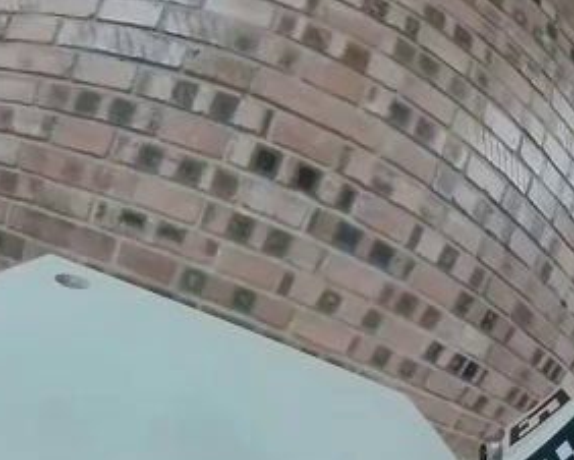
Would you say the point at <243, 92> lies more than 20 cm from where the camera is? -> Yep
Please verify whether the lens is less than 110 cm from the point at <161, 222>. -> Yep
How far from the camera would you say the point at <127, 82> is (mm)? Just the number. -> 486
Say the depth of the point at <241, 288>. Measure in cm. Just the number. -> 55.7
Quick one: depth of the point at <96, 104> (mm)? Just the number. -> 475
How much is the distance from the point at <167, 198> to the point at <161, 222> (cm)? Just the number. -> 4.4
